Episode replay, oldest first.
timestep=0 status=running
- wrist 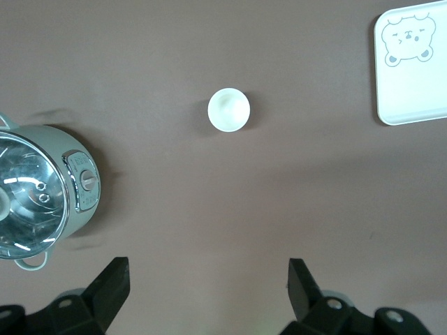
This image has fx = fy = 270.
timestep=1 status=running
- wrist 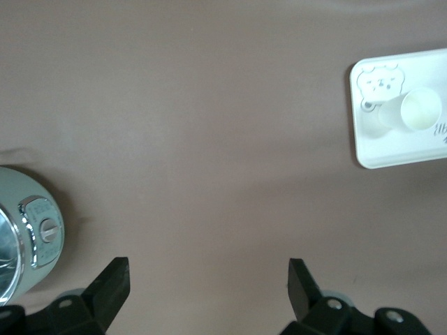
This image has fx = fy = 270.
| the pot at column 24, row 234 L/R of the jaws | left |
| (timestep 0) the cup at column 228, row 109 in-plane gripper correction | 1.5 cm to the right, 14.7 cm up |
